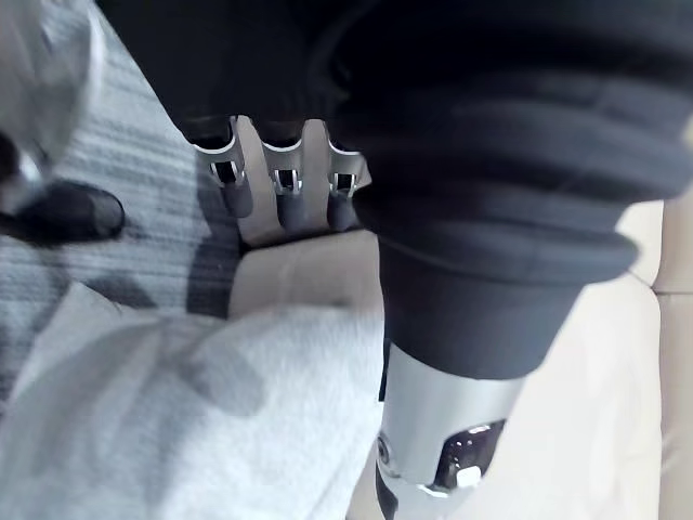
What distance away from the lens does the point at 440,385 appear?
0.060 metres

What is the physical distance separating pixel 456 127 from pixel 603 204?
0.027 meters

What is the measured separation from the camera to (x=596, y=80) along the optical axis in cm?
4.5

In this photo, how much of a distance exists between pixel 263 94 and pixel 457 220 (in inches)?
2.00

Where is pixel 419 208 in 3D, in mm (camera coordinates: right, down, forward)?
(10, -10, 52)

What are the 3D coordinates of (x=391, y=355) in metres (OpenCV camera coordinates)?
(0.008, 0.018, 0.069)

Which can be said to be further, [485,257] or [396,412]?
[396,412]

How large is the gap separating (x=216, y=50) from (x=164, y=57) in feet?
0.043

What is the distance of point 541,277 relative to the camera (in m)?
0.052

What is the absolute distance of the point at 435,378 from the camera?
6.0cm

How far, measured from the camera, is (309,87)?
6.4cm

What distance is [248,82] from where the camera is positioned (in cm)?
6.8

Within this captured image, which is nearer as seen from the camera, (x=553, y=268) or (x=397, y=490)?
(x=553, y=268)

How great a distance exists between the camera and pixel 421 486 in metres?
0.073

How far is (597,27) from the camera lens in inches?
1.59

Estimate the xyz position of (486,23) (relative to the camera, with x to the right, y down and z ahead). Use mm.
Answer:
(18, -33, 44)

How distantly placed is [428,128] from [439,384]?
0.144 ft

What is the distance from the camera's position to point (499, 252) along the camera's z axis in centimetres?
4.9

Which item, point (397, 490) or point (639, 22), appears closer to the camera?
point (639, 22)

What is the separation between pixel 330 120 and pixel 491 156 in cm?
3.5

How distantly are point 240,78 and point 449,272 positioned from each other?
0.058 m
